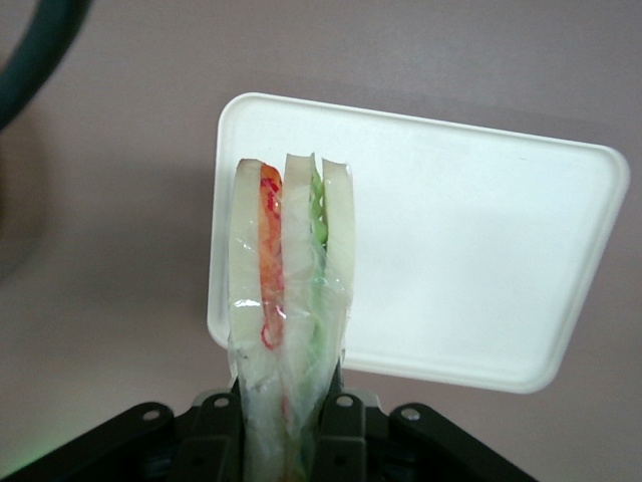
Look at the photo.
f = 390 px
Operator: What depth would a depth sensor at the camera report for pixel 11,247? (Unit: cm) Just the number.
Robot: 42.2
Operator: How much distance separates the camera from the tray seen at 471,261? (Unit: cm) Just the number.
Robot: 40.2
Operator: Where in the image do you see the sandwich, and how far from the camera (in cm)?
Robot: 289,302, 13.8cm
Operator: From pixel 381,81, how far is pixel 588,355? (Unit: cm) Just the number.
Robot: 37.1
